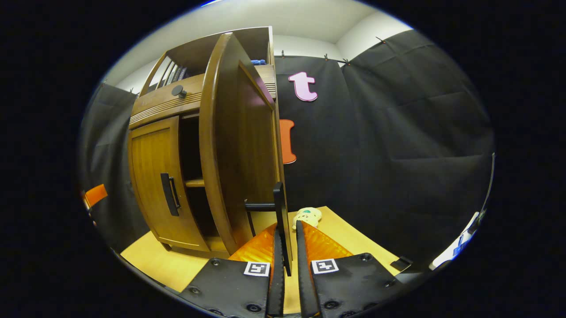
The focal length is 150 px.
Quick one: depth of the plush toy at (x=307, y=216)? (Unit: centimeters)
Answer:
64
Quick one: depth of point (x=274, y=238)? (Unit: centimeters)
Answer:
10
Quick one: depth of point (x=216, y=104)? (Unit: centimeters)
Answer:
10
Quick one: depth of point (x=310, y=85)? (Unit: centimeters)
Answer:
87
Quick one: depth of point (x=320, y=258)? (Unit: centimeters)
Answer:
7
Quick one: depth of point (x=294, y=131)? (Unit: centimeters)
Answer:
87
